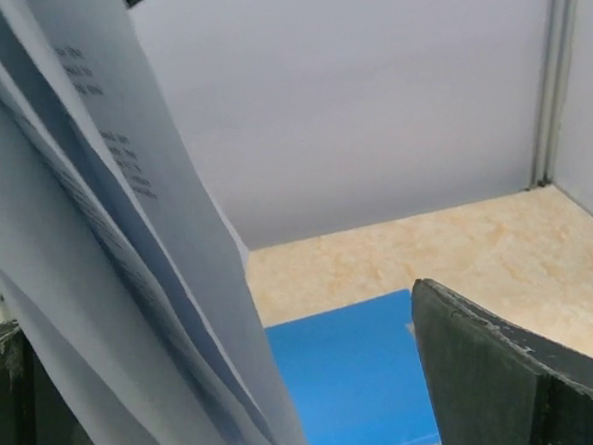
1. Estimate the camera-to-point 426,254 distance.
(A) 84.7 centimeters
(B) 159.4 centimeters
A
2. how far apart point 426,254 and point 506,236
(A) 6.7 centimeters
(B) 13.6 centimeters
B
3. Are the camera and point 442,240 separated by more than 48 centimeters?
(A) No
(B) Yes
B
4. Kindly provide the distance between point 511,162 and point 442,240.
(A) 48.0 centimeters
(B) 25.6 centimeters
B
